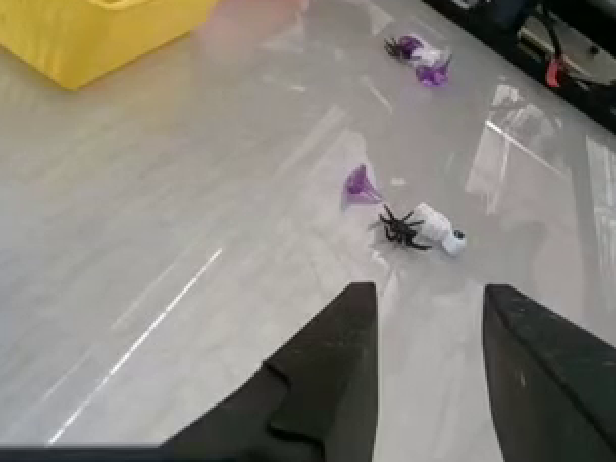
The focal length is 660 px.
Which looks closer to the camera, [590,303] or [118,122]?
[118,122]

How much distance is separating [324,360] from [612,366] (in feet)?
0.11

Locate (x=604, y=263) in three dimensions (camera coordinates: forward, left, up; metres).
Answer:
(0.448, -0.211, -0.023)

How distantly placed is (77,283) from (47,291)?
0.01 meters

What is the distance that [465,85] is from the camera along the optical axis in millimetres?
557

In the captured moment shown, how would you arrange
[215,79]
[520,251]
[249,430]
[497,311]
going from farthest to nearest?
[520,251], [215,79], [497,311], [249,430]

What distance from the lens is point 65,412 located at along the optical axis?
0.701ft

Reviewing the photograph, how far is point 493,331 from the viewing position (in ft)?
0.31

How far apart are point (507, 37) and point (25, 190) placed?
55.7 centimetres

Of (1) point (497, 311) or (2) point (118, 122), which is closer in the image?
(1) point (497, 311)

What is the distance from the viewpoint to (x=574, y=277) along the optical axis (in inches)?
16.29

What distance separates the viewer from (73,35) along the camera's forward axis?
0.941 ft

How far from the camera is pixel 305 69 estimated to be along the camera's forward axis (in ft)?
1.44

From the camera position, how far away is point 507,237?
410 millimetres

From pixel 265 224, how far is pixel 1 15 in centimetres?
14.9

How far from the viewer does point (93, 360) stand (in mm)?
230

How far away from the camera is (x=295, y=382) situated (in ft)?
0.24

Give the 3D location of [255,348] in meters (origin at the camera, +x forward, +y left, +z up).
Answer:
(0.263, 0.020, -0.046)

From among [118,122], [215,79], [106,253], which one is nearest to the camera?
[106,253]

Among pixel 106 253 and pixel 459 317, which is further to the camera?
pixel 459 317

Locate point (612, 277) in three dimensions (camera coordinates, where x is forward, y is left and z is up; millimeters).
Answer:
(440, -213, -33)

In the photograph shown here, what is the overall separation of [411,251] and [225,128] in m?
0.12

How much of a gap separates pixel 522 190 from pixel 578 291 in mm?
94
